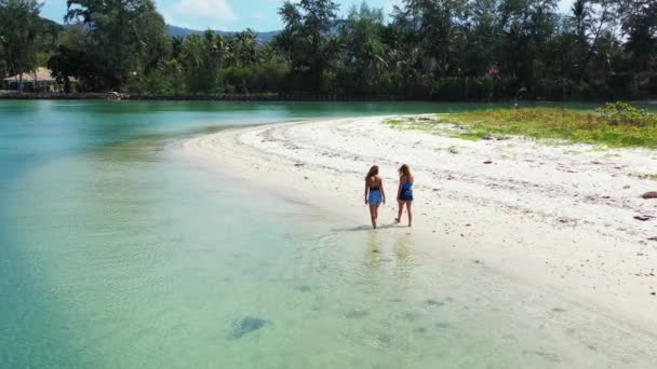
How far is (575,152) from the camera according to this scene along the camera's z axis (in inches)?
772

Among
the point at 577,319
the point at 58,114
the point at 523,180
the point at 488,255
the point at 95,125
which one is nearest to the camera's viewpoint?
the point at 577,319

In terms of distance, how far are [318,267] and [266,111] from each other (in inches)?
2222

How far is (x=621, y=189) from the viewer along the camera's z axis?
1386cm

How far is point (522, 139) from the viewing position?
2370 centimetres

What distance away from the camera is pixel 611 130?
80.1 feet

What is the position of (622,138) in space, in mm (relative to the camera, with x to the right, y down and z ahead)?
(11188, -1745, 21438)

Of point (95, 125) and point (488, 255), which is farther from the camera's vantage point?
point (95, 125)

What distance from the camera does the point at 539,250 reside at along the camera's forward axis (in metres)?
10.3

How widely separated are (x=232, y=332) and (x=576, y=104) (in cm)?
7858

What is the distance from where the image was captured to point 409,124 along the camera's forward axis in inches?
1339

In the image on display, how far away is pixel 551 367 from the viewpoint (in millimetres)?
6707

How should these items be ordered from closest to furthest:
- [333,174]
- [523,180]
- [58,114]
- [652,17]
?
[523,180] → [333,174] → [58,114] → [652,17]

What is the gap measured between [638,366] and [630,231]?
4.78 m

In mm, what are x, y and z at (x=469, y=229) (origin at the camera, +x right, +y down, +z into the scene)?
(2974, 946, 11898)

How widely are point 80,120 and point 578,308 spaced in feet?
167

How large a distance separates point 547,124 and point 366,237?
1996 centimetres

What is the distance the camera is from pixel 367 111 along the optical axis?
6384 centimetres

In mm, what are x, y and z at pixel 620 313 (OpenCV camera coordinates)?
(4043, 1786, 7805)

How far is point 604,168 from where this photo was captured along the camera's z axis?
1648 cm

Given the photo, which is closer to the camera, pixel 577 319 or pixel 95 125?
pixel 577 319

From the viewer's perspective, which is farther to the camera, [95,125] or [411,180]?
[95,125]

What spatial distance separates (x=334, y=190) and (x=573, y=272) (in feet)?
27.1
